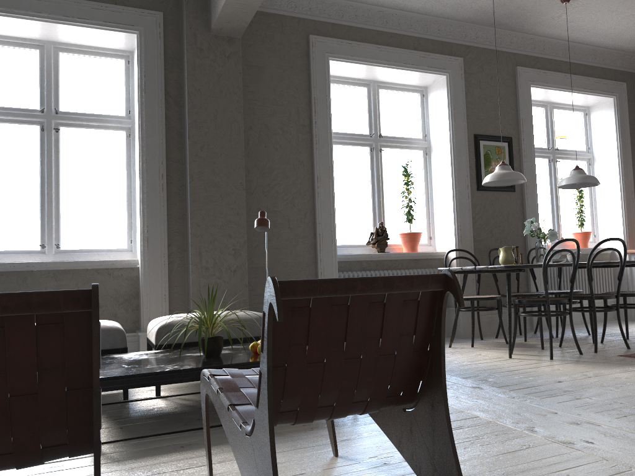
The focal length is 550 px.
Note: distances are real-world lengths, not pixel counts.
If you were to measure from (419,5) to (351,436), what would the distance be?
4.38 m

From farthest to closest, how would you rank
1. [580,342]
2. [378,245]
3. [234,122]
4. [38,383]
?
1. [378,245]
2. [580,342]
3. [234,122]
4. [38,383]

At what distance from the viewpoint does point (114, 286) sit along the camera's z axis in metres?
4.55

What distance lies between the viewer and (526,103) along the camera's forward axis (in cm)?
624

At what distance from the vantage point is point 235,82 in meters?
4.67

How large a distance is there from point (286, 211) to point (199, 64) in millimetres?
1439

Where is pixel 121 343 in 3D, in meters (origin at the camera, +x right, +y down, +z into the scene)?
(-1.33, 0.64, 3.33)

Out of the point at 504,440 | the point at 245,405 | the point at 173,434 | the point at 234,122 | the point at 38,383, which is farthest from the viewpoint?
the point at 234,122

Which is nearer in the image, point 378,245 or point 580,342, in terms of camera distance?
point 580,342

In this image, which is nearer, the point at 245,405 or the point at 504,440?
the point at 245,405

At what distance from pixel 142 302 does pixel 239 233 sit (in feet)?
3.09

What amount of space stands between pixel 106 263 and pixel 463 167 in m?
3.60

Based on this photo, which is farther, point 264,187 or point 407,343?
point 264,187

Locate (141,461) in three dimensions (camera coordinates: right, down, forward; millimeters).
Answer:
(-794, 890, 2186)

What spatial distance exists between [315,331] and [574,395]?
2190 millimetres

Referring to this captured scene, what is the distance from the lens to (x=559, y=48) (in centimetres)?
647

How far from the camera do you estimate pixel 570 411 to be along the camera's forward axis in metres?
2.66

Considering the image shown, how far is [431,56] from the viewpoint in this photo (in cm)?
574

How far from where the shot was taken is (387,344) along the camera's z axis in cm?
147

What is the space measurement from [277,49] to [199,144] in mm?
1258

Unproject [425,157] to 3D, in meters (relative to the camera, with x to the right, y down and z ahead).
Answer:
(0.94, -0.90, 6.12)

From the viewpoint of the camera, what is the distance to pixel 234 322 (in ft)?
11.9

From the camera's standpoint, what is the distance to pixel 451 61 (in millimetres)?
5838
